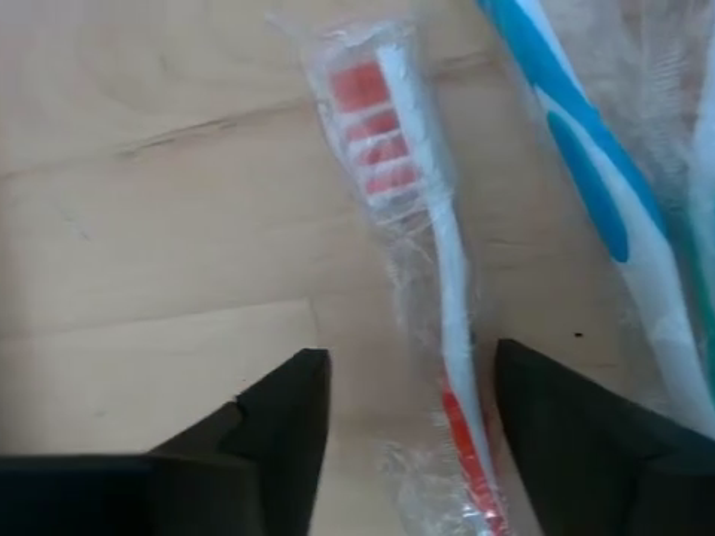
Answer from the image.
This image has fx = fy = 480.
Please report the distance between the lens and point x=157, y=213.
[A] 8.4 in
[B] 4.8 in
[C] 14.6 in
B
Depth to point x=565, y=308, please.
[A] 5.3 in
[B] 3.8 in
B
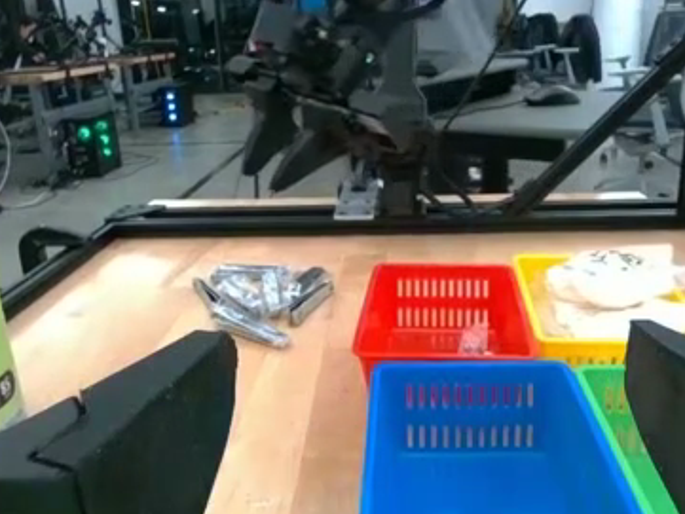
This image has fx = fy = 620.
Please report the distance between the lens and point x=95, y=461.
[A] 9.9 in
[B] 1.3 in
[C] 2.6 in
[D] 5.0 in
C
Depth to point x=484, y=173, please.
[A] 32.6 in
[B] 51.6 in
B
